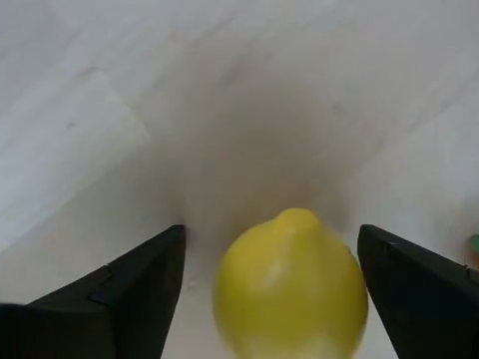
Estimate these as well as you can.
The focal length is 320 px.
How far are the fingers' ends from the yellow lemon at [291, 284] in centimetres?
Roughly 2.3 centimetres
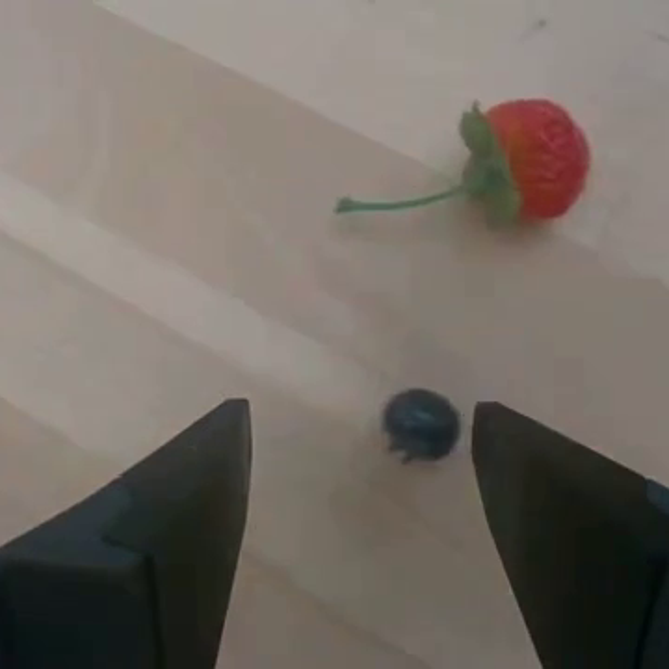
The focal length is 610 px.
How far are the fingers' ends from the green stem in centimetres?
Roughly 5.7 centimetres
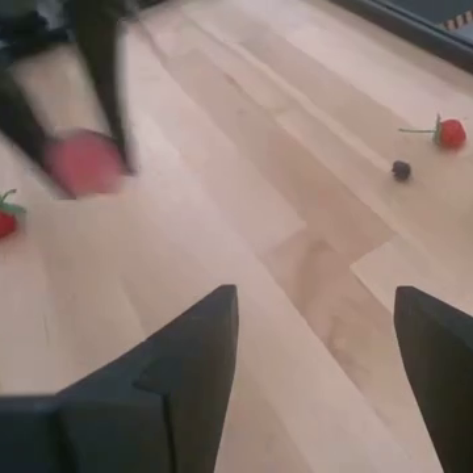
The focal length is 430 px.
How far are the fingers' ends from the small red berry at [451, 132] in centimetres?
Roughly 30.0 centimetres
